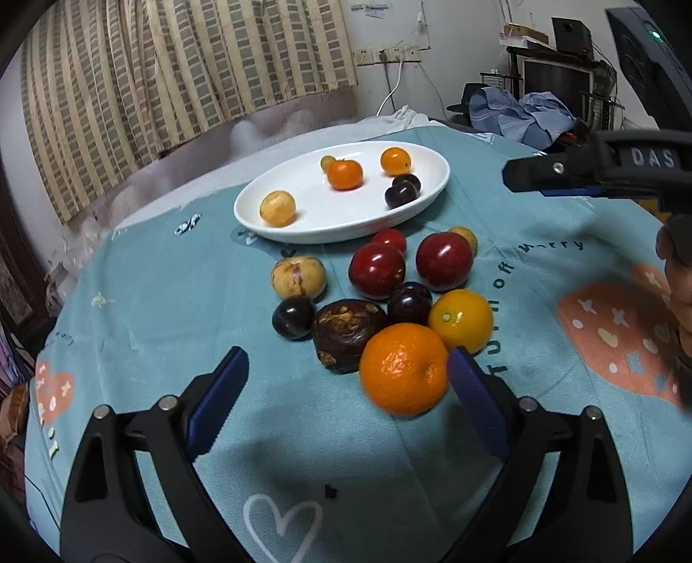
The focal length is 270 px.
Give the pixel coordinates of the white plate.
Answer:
(433,190)

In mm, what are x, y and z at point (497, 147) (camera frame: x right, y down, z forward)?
(267, -224, 374)

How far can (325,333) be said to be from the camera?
5.84 inches

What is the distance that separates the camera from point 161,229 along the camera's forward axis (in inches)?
14.63

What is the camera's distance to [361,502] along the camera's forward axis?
91 mm

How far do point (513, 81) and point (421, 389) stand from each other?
1.651 meters

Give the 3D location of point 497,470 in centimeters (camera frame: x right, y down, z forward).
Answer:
(7.3, 9.4, 8.6)

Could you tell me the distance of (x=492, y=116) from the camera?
2.705 feet

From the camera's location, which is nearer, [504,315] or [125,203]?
[504,315]

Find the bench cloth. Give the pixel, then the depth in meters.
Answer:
[172,303], 0.226 meters

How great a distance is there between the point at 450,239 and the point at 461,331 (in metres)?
0.069

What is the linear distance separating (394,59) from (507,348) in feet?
4.246

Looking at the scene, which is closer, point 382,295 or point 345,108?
point 382,295

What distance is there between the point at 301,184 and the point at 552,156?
1.050 ft

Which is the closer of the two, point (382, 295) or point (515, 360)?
point (515, 360)

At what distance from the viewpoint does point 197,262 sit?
0.270m

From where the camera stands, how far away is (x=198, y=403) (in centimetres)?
6.7

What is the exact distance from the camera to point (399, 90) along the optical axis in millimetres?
1005

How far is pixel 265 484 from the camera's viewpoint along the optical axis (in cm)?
10.3
